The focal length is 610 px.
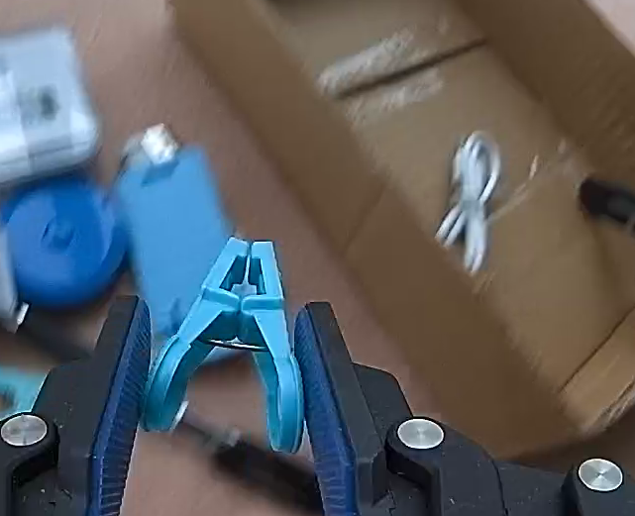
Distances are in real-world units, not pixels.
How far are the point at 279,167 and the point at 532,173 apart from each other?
0.423 feet

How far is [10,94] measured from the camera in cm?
20.8

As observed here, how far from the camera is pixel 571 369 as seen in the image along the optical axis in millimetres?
245

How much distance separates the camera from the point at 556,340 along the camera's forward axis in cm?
24.9

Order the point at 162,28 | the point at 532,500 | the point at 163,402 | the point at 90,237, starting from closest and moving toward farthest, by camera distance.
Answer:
the point at 532,500
the point at 163,402
the point at 90,237
the point at 162,28

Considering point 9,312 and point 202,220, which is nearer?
point 9,312

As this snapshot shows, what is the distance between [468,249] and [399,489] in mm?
166

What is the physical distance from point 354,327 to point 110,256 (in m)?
0.095

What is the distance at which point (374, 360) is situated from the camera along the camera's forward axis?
23.0 centimetres

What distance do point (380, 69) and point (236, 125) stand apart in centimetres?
8.1

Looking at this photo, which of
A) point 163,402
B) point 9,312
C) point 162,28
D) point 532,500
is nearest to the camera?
point 532,500

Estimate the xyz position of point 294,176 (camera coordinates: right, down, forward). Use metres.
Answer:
(-0.009, -0.032, 0.241)

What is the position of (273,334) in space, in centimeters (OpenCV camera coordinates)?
(-0.8, 1.4, 11.3)

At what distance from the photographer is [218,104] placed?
26.0 cm

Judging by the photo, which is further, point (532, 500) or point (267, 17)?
point (267, 17)

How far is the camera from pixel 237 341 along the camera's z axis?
0.120 metres

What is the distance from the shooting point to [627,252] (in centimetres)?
28.3

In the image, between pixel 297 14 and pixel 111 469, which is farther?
pixel 297 14

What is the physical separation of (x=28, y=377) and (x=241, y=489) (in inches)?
3.16

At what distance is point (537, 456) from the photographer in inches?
9.02

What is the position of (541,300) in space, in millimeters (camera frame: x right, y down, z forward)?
(98, 21, 254)

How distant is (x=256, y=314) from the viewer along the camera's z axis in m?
0.116

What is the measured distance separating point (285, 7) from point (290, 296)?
15.2cm
